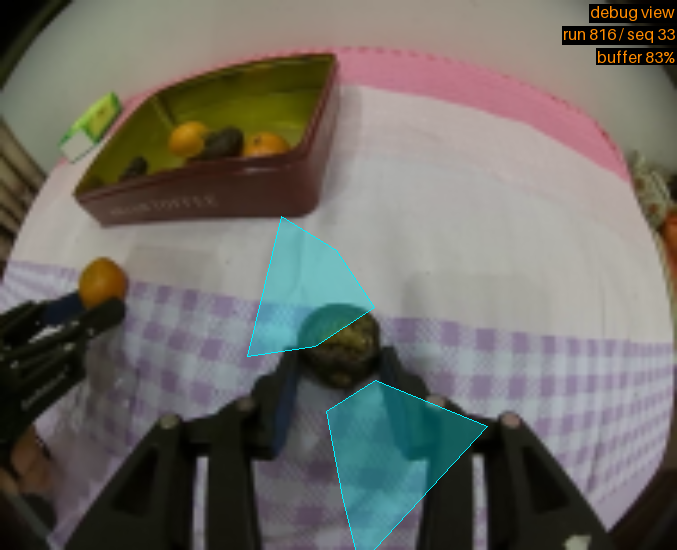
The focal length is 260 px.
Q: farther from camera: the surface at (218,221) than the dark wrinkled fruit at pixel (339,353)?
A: Yes
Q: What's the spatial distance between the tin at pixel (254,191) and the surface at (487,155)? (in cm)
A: 19.3cm
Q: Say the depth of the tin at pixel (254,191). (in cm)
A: 13.7cm
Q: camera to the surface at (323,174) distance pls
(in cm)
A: 16.8cm
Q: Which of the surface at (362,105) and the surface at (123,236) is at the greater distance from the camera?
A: The surface at (362,105)
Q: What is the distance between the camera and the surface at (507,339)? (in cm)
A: 12.5cm
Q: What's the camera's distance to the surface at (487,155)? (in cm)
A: 18.0cm
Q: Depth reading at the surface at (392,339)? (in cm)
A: 13.0cm
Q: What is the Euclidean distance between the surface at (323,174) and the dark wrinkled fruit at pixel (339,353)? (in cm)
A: 12.2cm
